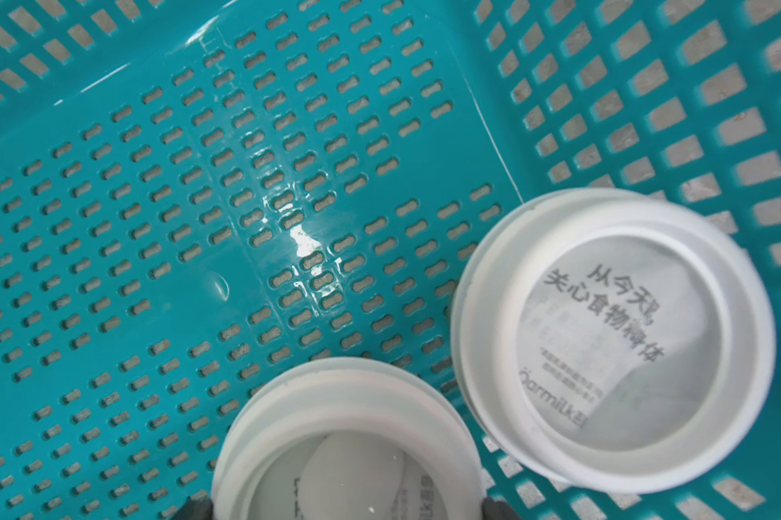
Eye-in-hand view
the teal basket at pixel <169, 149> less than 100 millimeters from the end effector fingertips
No
